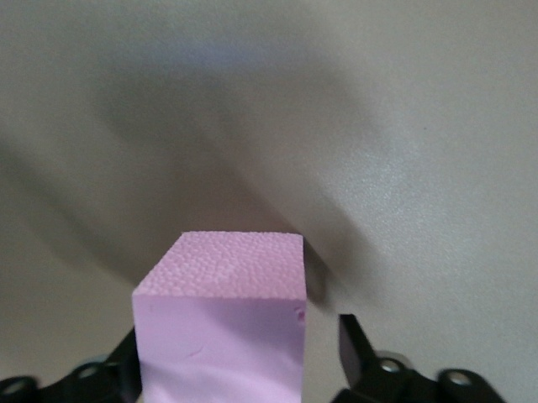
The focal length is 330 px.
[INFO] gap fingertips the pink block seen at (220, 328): 6 cm.
